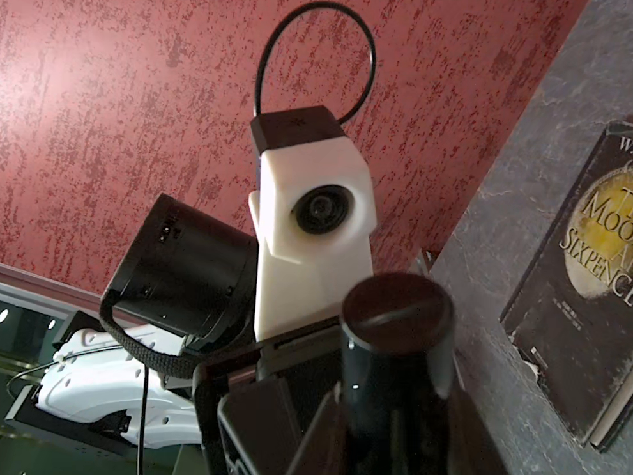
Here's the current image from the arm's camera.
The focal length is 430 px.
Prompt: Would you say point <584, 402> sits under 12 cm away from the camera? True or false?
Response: false

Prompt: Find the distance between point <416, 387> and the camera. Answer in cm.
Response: 7.2

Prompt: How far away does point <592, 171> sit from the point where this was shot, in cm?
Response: 35.8

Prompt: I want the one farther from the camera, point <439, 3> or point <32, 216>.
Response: point <32, 216>

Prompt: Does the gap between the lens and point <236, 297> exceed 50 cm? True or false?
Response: false

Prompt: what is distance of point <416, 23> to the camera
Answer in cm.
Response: 54.4

